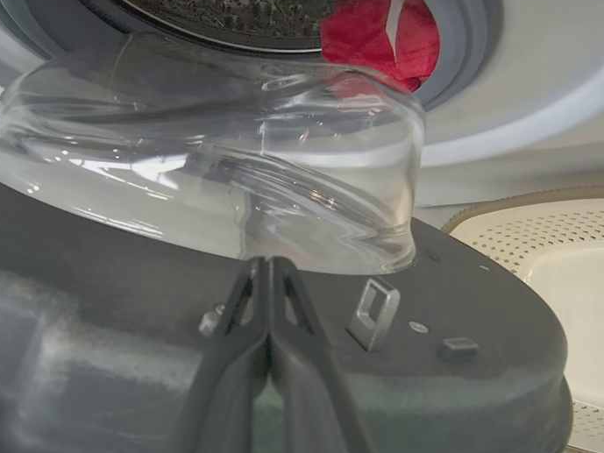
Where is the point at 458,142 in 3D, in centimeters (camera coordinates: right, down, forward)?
(13.0, -7.1, 39.3)

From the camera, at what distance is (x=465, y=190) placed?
0.489 meters

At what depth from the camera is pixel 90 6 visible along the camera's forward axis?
12.35 inches

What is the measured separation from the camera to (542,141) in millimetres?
336

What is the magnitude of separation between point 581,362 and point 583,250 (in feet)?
0.401

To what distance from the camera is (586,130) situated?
30.3cm

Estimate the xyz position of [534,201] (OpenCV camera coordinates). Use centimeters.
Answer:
(21.9, -2.2, 44.3)

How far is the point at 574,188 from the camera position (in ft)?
1.347

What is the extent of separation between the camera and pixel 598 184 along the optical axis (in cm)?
39.1

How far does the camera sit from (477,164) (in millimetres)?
402

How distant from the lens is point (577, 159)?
1.138 feet

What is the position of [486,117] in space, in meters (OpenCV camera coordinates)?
(0.134, -0.079, 0.344)

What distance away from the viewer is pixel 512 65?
275 mm

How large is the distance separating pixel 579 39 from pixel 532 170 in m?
0.166
